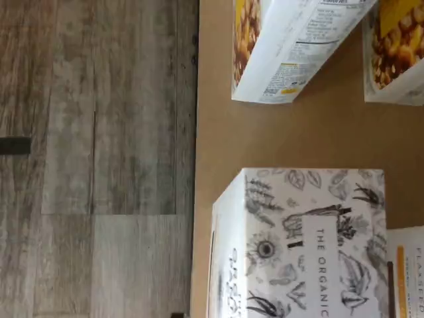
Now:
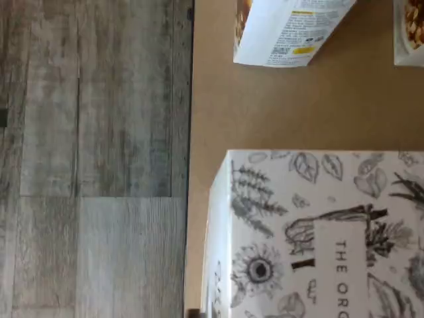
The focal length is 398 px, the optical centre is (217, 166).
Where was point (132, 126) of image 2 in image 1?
[141, 152]
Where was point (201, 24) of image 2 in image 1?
[204, 67]
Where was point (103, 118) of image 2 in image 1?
[115, 145]
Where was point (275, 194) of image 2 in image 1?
[276, 198]
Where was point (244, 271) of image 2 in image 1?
[255, 250]
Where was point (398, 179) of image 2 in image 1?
[358, 187]
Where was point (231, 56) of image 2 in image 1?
[229, 95]
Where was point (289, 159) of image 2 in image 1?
[284, 174]
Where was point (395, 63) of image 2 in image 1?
[365, 101]
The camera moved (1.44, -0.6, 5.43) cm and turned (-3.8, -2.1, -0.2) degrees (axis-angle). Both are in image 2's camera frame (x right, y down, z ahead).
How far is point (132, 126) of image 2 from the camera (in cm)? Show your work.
In image 1: (141, 152)
Lens distortion: small
With the camera's turn undone = (141, 152) rotated by (3.8, 2.1, 0.2) degrees = (156, 125)
Shift in x = 156 - 132 = 24 px
Pixels from centre = 156 - 217 = -61 px
Depth = (focal length * move right - pixels from centre * move ahead) / shift = (398 * 1.44 - (-61) * 5.43) / 24 = (573.12 - (-331.23)) / 24 = 904.35 / 24 = 37.7 cm
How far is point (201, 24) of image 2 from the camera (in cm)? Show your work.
In image 1: (204, 67)
Lens distortion: small
With the camera's turn undone = (204, 67) rotated by (3.8, 2.1, 0.2) degrees = (219, 38)
Shift in x = 219 - 201 = 18 px
Pixels from centre = 219 - 217 = 2 px
Depth = (focal length * move right - pixels from centre * move ahead) / shift = (398 * 1.44 - 2 * 5.43) / 18 = (573.12 - 10.86) / 18 = 562.26 / 18 = 31.2 cm
